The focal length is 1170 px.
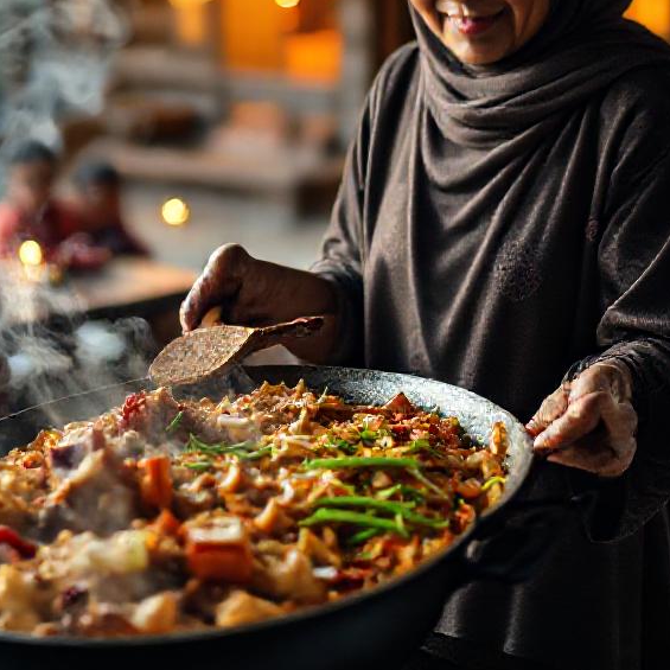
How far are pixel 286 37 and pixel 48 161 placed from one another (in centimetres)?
735

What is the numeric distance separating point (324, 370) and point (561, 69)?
0.71 meters

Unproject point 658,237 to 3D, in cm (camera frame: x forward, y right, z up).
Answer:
(203, 55, 17)

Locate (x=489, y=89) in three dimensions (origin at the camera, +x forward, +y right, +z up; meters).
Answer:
(2.24, 0.30, 0.47)

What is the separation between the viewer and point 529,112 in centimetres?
217

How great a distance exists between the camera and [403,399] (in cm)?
210

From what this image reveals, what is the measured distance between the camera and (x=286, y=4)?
40.9 feet

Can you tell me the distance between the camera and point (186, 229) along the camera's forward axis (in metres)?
11.7

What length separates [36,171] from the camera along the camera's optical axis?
629 centimetres

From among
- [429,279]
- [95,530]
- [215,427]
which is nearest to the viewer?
[95,530]

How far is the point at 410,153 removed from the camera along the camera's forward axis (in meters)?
2.43

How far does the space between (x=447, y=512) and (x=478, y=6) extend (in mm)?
961

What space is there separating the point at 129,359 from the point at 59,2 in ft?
29.7

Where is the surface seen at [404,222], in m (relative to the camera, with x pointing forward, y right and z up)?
(2.41, 0.14, 0.23)

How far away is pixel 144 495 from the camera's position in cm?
162

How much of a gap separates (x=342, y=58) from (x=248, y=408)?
8.99 metres

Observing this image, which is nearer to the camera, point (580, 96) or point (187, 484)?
point (187, 484)

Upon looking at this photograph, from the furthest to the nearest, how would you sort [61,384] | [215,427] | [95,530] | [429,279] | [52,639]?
1. [61,384]
2. [429,279]
3. [215,427]
4. [95,530]
5. [52,639]

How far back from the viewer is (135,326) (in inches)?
228

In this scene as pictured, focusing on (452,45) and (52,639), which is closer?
(52,639)

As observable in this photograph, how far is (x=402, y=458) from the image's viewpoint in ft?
5.87

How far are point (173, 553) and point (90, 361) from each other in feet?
13.0

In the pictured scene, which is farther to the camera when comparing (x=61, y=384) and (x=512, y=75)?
(x=61, y=384)
